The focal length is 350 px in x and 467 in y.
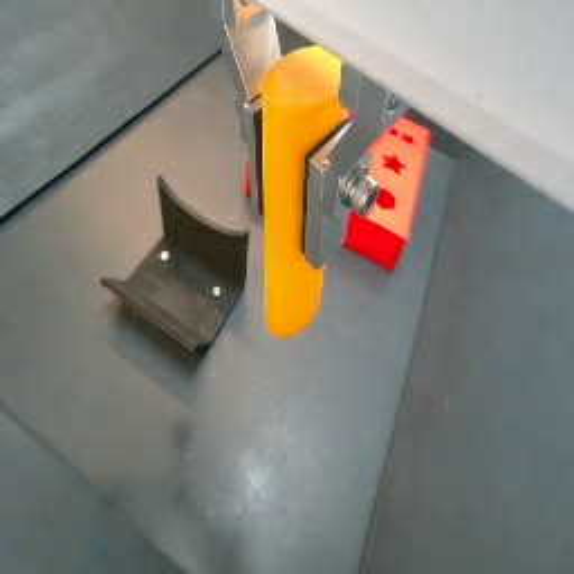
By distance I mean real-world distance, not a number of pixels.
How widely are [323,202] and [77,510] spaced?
27.9cm

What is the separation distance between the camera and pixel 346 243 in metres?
0.49

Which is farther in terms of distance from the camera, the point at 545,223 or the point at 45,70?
the point at 45,70

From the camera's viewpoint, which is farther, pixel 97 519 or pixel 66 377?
pixel 66 377

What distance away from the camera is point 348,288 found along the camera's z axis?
1.514ft

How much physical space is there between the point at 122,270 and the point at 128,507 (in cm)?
20.9

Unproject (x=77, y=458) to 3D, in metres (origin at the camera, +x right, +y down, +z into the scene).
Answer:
(-0.186, 0.118, 0.317)

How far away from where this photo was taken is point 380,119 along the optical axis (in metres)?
0.09

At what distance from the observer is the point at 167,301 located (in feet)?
1.32

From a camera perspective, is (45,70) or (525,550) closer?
(525,550)

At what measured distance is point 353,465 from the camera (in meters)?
0.35

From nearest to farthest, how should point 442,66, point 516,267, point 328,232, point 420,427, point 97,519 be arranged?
point 442,66 < point 328,232 < point 97,519 < point 420,427 < point 516,267

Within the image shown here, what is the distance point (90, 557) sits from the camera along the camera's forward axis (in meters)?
0.25

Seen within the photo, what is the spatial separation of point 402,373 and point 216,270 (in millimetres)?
241

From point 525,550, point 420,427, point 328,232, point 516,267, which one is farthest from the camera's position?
point 516,267

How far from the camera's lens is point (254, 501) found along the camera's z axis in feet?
1.05

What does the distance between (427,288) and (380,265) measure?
0.223 ft

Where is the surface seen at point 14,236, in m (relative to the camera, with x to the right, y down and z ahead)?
(-0.327, -0.046, 0.426)

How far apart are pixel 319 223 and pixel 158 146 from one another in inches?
19.22

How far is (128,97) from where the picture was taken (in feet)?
1.84

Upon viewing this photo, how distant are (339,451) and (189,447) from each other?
149 millimetres

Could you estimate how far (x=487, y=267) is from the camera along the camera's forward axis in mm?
424

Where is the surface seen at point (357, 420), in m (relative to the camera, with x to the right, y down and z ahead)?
(0.082, 0.107, 0.373)
